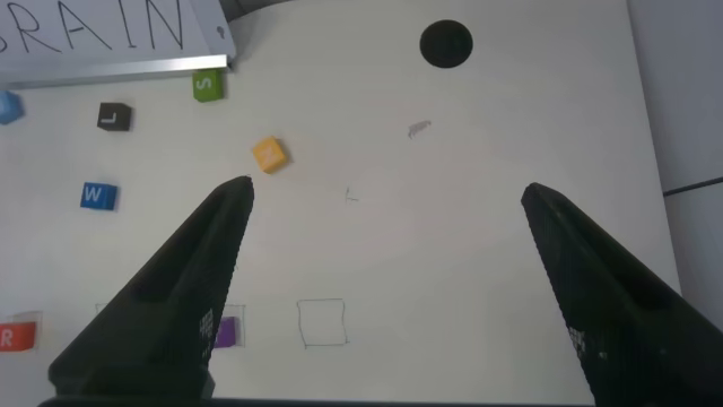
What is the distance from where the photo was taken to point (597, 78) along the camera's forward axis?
394 millimetres

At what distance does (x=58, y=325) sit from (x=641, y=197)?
65.1 cm

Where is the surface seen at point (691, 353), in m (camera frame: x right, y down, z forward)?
(0.062, 0.027, 0.067)

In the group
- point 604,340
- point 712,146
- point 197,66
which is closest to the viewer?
point 604,340

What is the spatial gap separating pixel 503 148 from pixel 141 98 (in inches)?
16.76

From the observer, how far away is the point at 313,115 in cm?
41.7

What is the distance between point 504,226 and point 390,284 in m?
0.134

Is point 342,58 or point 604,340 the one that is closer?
point 604,340

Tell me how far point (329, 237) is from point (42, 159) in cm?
36.8

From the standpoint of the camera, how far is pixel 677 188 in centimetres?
37.6

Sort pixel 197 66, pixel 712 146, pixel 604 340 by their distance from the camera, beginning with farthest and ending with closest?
pixel 197 66
pixel 712 146
pixel 604 340

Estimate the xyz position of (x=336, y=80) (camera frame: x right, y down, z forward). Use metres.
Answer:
(-0.026, -0.145, 0.420)

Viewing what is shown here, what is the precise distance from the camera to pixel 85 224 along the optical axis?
426mm

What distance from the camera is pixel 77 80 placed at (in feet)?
1.448

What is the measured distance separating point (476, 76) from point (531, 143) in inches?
3.75

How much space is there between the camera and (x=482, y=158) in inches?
15.52

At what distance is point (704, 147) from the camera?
339 mm

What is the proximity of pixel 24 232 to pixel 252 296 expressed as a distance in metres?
0.294

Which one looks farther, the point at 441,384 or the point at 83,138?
the point at 83,138

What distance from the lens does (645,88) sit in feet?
1.297

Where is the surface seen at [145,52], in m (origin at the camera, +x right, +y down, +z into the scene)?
(-0.247, -0.179, 0.420)

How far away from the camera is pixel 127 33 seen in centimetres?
40.3
